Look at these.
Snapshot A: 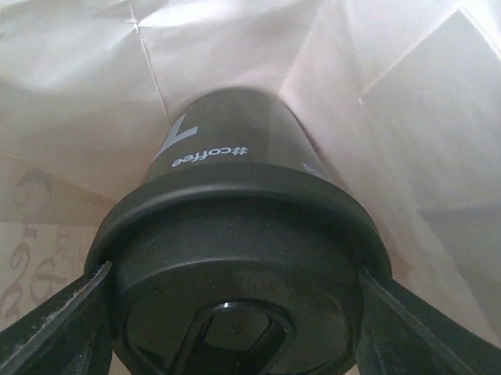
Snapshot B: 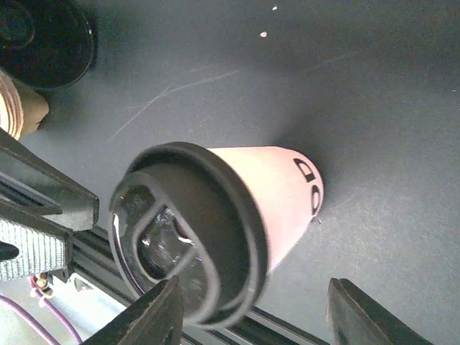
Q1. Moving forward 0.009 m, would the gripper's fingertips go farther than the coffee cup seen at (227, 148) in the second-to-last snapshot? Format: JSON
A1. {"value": false}

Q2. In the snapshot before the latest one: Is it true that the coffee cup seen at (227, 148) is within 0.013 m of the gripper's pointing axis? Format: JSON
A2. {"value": false}

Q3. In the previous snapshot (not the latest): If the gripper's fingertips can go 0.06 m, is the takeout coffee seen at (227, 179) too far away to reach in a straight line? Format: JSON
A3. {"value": false}

